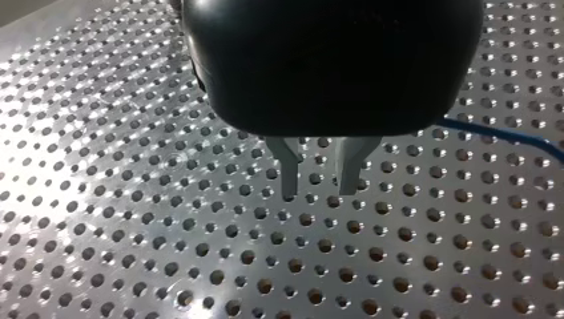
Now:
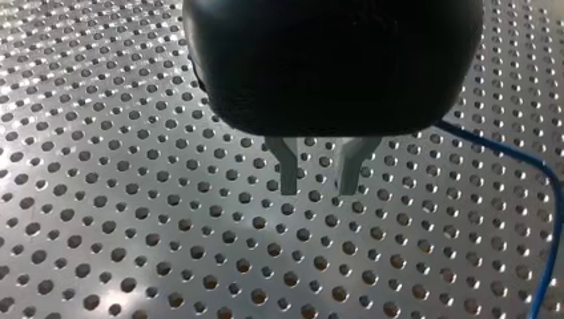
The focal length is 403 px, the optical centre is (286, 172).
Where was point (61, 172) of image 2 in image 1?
[259, 262]
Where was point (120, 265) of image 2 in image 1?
out of view
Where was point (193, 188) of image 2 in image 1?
[420, 265]
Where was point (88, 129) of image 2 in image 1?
[270, 204]
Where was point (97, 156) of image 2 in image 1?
[292, 236]
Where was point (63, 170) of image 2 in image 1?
[260, 260]
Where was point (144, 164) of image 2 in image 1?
[349, 240]
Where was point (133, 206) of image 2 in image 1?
[358, 298]
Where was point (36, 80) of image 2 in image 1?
[192, 151]
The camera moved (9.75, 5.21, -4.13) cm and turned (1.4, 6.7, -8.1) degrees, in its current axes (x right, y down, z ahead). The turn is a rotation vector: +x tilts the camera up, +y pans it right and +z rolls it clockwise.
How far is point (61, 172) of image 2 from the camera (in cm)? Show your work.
Match in image 1: (259, 262)
Lens distortion: small
Without the rotation = (259, 262) rotated by (-1.4, -6.7, 8.1) degrees = (197, 266)
Parallax in x = 197 − 61 = 136 px
Pixels from centre = 197 − 286 = -89 px
Depth = (focal length × move right − pixels from centre × move ahead) / parallax = (403 × 9.75 − (-89) × (-4.13)) / 136 = (3929.25 − 367.57) / 136 = 3561.68 / 136 = 26.2 cm
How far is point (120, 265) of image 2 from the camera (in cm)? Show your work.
Match in image 1: out of view, so can't triangulate
Depth by eye ≈ 23.0 cm
